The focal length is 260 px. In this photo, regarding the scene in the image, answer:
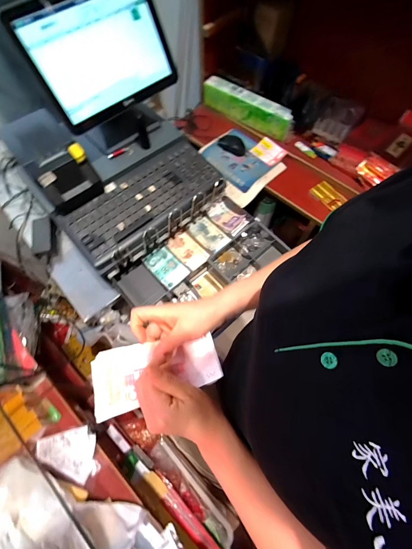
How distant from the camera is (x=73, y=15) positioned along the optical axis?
1.571 ft

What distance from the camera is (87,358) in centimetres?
107.2

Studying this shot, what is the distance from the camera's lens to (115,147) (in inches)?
26.36

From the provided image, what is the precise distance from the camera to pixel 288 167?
81.2 centimetres

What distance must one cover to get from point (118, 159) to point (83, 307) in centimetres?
38.5

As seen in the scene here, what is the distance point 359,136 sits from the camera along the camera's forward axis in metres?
0.770

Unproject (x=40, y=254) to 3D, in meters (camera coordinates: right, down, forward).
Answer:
(-0.440, -0.053, 0.693)

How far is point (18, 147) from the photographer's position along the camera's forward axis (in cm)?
55.4

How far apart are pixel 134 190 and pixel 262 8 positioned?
0.613m

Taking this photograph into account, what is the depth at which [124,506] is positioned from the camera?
18.36 inches

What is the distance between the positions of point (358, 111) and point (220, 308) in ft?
2.700

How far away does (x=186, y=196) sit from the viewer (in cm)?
63.9

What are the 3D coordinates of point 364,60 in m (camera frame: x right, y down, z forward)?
(0.593, -0.801, 0.971)

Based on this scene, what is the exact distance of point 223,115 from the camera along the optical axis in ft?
2.948

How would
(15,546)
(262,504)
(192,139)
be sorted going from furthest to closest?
(192,139), (15,546), (262,504)

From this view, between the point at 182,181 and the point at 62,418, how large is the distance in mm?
597

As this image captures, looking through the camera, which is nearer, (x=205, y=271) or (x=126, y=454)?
(x=205, y=271)

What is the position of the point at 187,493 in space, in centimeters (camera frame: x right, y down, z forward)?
(-6.7, 78.8, 93.6)

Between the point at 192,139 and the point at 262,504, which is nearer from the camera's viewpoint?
the point at 262,504

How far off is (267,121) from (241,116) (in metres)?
0.096

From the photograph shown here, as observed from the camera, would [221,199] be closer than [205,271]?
No

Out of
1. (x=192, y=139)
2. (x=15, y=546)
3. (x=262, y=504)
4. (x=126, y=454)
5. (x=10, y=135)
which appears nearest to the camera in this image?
(x=262, y=504)

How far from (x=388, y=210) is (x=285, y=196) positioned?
0.577 meters
